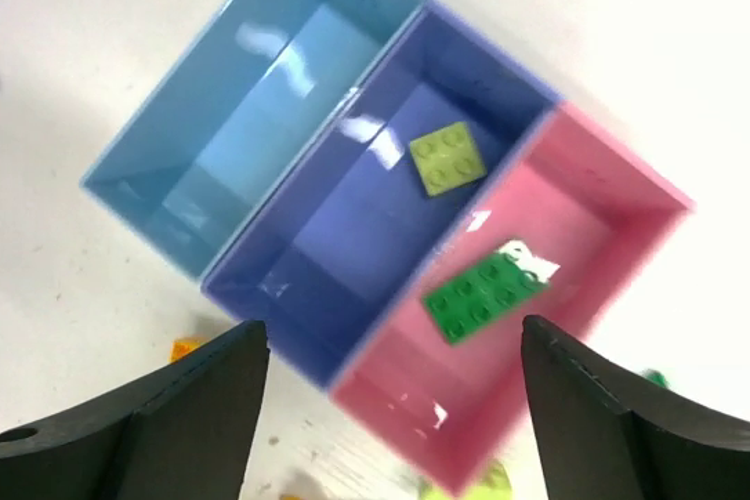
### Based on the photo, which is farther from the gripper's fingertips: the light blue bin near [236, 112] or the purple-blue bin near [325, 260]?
The light blue bin.

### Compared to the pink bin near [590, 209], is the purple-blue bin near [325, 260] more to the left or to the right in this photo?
Left.

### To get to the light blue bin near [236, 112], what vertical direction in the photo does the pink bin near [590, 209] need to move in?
Up.

